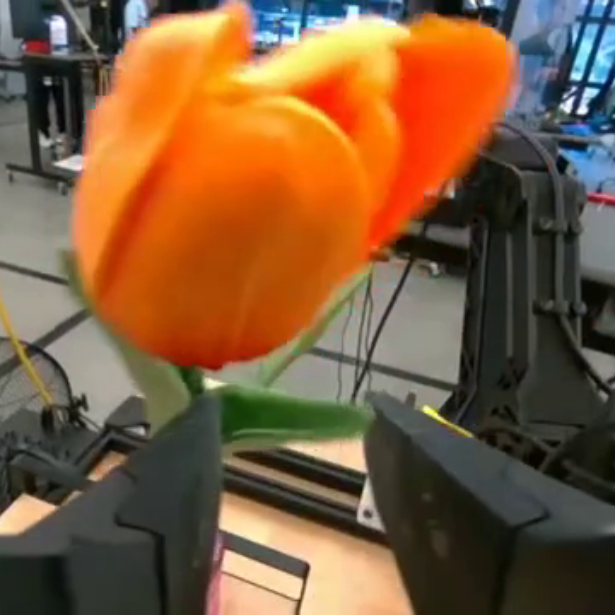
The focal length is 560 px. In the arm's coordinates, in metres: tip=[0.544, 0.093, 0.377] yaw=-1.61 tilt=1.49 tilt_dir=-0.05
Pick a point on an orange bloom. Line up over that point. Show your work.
Orange bloom: pixel (267, 188)
Spot straight below the gripper: (288, 409)
Error right in the image ~ -0.010 m
Error up in the image ~ -0.005 m (measured parallel to the ground, though from here the point appears above the landing spot)
Image right, in the arm's axes = (cos(yaw), sin(yaw)) = (cos(-1.61), sin(-1.61)) = (-0.039, -0.999)
Image up, in the arm's axes = (-sin(yaw), cos(yaw)) = (0.999, -0.039)
Move = error right * image right + error up * image up = -0.010 * (-0.039, -0.999) + (-0.005) * (0.999, -0.039) = (-0.005, 0.010) m
Goal = tip + move = (0.544, 0.093) + (-0.005, 0.010) = (0.539, 0.103) m
Length of the move = sqrt((-0.005)**2 + 0.010**2) = 0.011 m
Lined up to begin with (within 0.02 m)? 0.011 < 0.02, so yes
